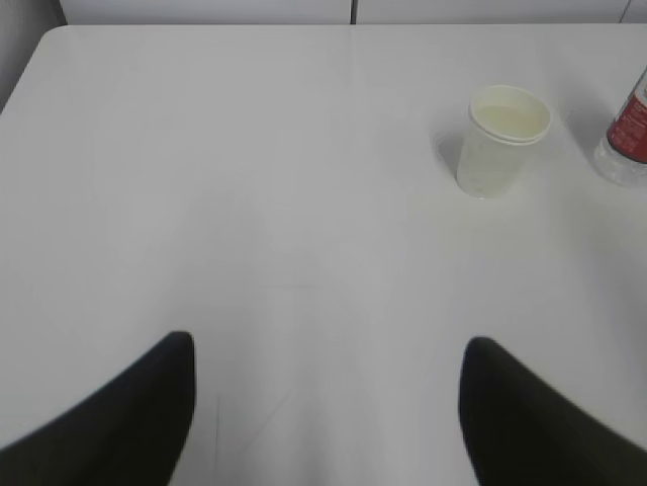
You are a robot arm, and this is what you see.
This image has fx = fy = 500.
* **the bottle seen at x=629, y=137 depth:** 447 millimeters
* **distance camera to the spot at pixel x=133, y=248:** 423 millimeters
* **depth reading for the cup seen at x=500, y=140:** 407 millimeters
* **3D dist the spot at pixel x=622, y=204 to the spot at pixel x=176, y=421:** 475 millimeters
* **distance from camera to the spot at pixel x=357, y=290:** 400 millimeters
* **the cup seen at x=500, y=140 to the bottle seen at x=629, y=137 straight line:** 135 millimeters
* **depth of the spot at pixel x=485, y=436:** 104 millimeters
